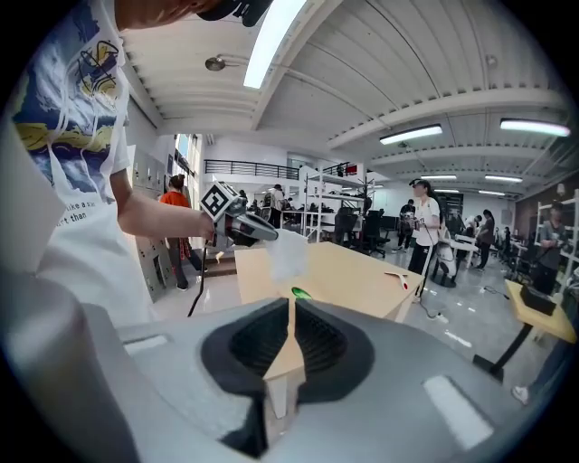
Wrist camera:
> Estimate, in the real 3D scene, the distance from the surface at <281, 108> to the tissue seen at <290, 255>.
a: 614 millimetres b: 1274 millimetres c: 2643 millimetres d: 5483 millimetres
c
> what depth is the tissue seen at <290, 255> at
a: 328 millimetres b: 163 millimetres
a
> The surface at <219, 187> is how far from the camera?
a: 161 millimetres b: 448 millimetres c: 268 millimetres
c
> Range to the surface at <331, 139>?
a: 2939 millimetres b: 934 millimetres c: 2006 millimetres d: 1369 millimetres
a
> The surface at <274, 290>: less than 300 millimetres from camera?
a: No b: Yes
a
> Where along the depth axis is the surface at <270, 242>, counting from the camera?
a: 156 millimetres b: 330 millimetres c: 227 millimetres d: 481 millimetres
b
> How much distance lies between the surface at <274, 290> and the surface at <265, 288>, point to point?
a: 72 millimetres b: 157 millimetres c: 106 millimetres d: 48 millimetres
d
